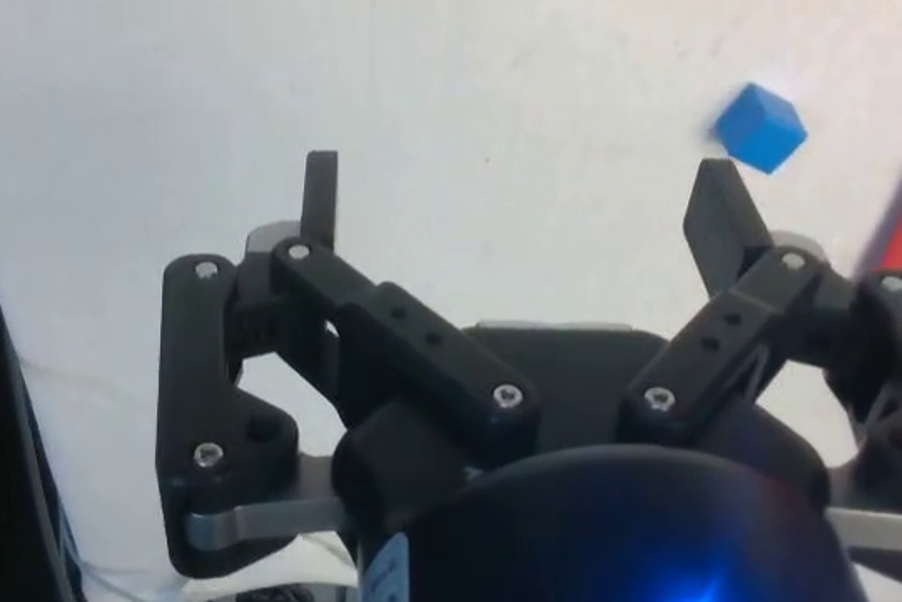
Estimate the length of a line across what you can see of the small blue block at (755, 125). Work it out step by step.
Real size: about 3.9 cm
Edges: (732, 105), (789, 154)
Apparent size = sqrt((789 - 732)^2 + (154 - 105)^2) = 75 px
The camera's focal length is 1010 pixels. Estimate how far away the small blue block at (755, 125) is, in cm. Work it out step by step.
Depth = focal length * real size / apparent size = 1010 * 3.9 / 75 = 52.5 cm
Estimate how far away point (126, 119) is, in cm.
54.5
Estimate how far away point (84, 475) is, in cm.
78.3
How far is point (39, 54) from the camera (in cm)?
51.6
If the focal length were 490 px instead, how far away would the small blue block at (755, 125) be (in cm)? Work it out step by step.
Depth = focal length * real size / apparent size = 490 * 3.9 / 75 = 25.5 cm
